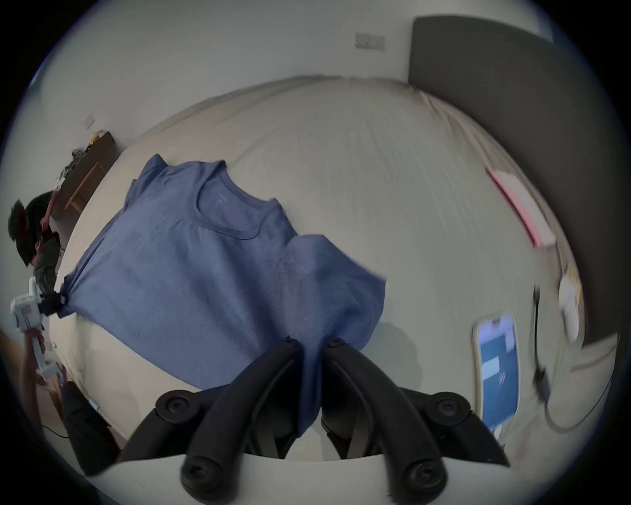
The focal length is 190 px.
Can you tell if point (162, 237) is more than 100 millimeters away from the camera? Yes or no? Yes.
From the camera's point of view, which is nearer: point (313, 201) or point (369, 119)? Pretty sure it's point (313, 201).
Give me the depth of point (450, 157). No need to be exact. Close to 296 millimeters.
For this image, determine the depth of point (474, 258). No need to be exact. 194 millimeters from the camera.
How far off is point (365, 199) from whoever took this picture? No need to be exact. Its depth is about 250 millimeters.
So how far away from us is point (189, 142) in this picture? No need to be exact. Point (189, 142) sits about 430 millimeters away.
Estimate the distance that separates point (162, 237) and point (369, 119). No need to be exact. Somewhere around 519 millimeters.
